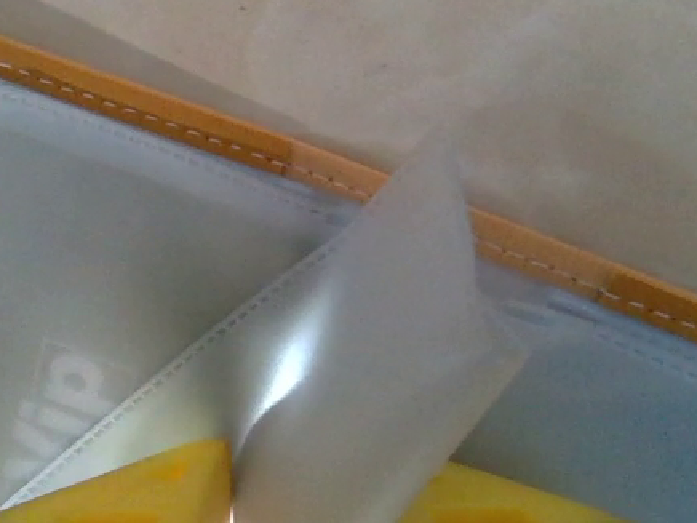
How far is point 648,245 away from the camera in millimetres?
82

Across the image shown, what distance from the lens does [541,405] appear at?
0.272 ft

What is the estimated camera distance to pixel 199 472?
0.077 meters

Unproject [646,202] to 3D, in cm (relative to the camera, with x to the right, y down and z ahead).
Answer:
(3.7, -0.7, 8.1)

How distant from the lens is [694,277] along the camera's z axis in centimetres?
8.2

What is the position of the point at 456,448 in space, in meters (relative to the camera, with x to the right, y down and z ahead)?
(0.014, 0.025, 0.087)

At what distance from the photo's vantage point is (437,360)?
3.03 inches

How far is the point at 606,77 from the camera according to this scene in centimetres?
7.8

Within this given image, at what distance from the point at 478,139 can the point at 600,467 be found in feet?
0.147

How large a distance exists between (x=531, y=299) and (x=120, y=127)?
0.186 feet

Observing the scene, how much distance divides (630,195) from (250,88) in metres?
0.051

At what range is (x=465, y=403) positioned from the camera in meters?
0.079

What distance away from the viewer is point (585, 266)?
81mm

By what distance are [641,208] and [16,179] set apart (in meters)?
0.082
